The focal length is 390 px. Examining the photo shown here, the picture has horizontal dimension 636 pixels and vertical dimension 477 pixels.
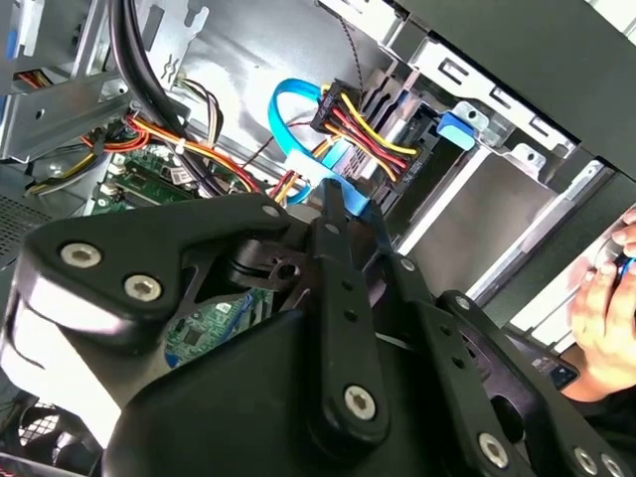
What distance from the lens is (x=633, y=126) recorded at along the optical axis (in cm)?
15.8

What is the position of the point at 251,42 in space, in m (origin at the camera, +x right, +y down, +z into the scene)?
(-0.049, -0.147, 0.296)

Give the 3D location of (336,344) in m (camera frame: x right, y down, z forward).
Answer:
(0.004, 0.020, 0.073)

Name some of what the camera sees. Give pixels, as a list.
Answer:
- blue data cable [275, 116]

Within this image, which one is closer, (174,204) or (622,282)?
(174,204)

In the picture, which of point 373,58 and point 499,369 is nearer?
point 499,369

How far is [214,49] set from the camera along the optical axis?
11.73 inches

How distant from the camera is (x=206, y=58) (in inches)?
11.85

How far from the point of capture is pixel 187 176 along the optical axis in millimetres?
318

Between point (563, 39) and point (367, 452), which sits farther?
point (563, 39)

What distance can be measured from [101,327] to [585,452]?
0.313 feet

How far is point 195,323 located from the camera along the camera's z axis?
0.407 m

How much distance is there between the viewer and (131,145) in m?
0.287

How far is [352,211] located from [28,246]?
0.108 metres

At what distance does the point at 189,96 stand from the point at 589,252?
40.6cm

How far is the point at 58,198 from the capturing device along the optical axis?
332 millimetres

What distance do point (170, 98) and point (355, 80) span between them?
5.82 inches

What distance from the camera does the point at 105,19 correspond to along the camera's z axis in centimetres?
19.9
